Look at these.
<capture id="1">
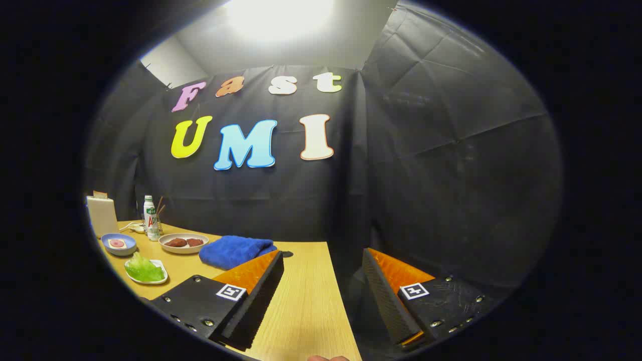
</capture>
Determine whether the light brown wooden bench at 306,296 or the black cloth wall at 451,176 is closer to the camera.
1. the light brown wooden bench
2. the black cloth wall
1
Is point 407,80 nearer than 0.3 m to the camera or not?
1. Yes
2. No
2
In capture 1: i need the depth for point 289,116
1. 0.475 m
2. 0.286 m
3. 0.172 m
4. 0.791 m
4
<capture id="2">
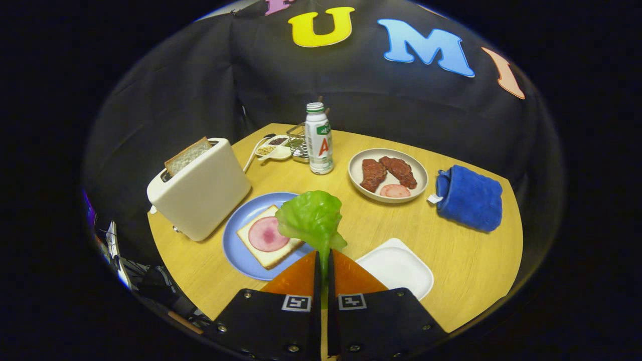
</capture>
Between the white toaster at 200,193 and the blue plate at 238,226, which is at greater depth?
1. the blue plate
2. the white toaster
1
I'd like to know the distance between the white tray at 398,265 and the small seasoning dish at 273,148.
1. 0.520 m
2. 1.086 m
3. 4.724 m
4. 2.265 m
1
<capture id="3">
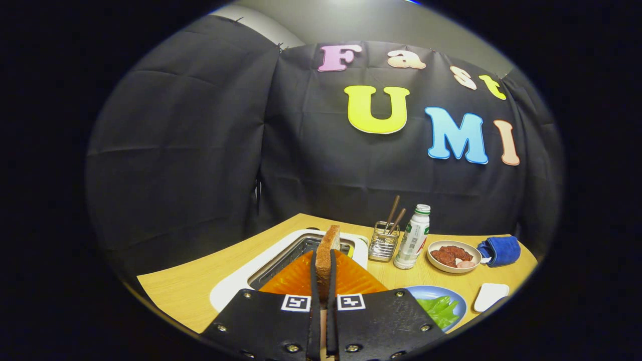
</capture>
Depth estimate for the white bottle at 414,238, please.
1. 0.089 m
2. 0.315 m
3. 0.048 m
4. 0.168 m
2
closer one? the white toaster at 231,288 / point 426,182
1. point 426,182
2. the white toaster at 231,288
2
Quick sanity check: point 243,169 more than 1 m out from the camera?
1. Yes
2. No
2
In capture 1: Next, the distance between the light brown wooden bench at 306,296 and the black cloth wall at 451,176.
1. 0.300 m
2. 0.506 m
2
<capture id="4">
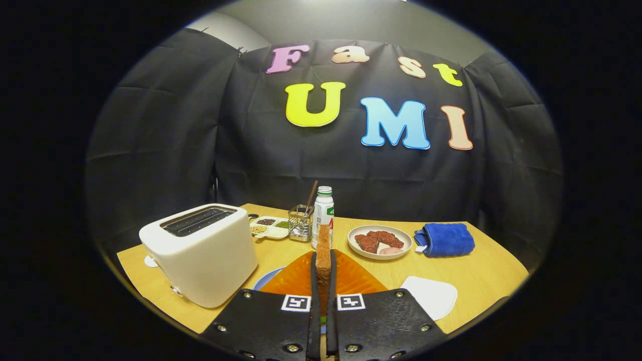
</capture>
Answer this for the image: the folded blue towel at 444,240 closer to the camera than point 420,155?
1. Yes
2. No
1
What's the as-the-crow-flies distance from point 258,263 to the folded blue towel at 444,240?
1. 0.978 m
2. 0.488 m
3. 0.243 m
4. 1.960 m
2
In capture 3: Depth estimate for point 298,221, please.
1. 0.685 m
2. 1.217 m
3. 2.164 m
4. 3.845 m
1
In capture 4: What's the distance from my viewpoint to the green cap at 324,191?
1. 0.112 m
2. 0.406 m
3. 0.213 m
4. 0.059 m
2
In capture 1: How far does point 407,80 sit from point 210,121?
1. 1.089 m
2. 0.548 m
1
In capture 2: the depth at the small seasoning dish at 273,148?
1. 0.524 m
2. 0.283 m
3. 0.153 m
1
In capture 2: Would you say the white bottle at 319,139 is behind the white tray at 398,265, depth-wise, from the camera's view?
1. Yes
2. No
1
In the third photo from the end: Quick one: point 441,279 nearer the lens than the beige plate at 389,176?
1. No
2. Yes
2
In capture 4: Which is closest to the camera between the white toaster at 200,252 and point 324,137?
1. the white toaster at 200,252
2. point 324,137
1
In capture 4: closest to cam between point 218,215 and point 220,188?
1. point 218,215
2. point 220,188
1
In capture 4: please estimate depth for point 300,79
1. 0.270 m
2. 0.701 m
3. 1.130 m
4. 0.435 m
2
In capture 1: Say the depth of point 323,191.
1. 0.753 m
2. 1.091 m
1
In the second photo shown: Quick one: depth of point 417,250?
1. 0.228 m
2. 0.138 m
1
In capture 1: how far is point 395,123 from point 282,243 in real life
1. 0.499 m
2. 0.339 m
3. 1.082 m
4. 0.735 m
4
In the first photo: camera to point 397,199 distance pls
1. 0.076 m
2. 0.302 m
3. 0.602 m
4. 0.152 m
3
